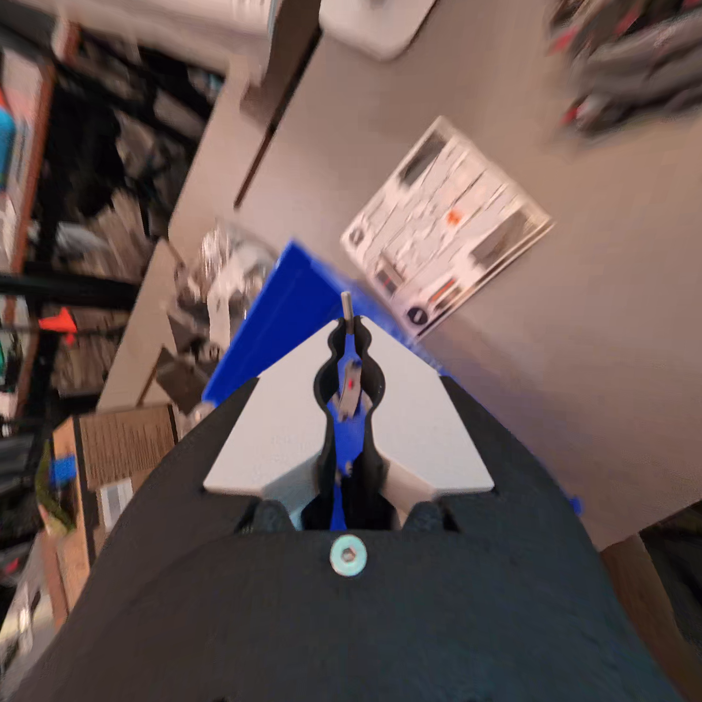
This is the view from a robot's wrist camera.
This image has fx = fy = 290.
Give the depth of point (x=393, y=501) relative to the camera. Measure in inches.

2.9 in, roughly.

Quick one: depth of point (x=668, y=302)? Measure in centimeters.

Estimated at 20.4 cm.

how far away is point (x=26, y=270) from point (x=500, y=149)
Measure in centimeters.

216.3 cm or so.

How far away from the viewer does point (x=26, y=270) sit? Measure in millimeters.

That's 1486 mm.

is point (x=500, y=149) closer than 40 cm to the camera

Yes

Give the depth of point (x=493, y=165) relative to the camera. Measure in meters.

Its depth is about 0.265 m.

